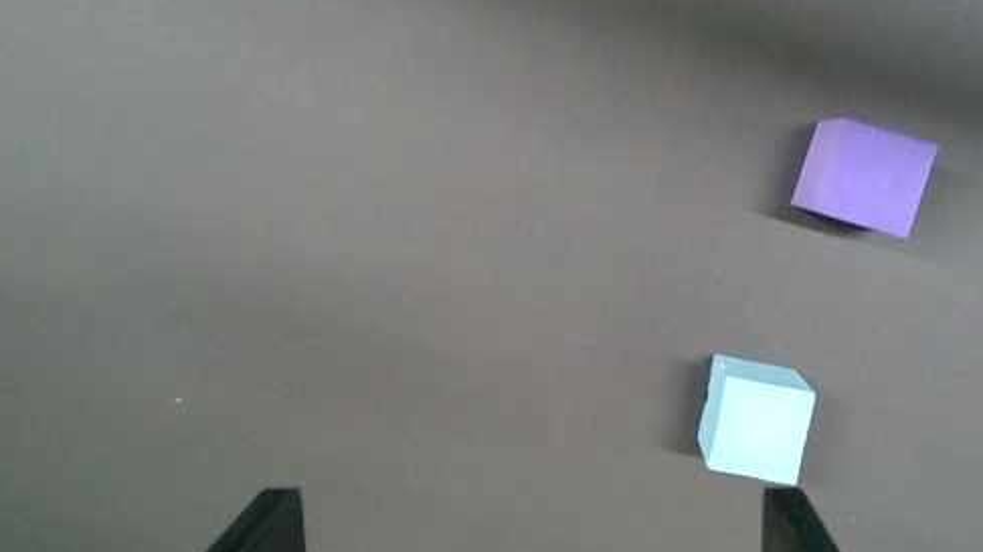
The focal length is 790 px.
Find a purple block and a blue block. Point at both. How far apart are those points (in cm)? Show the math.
Purple block: at (862, 176), depth ≈ 48.0 cm
Blue block: at (755, 423), depth ≈ 49.8 cm
Offset across the image ≈ 16.7 cm
Depth offset = 49.8 − 48.0 = 1.8 cm
Straight-line distance = √(offset across the image² + depth offset²) = √(16.7² + 1.8²) = 16.8 cm
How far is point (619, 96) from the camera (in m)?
0.54
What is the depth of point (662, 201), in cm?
54.6
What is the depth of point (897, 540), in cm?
55.9
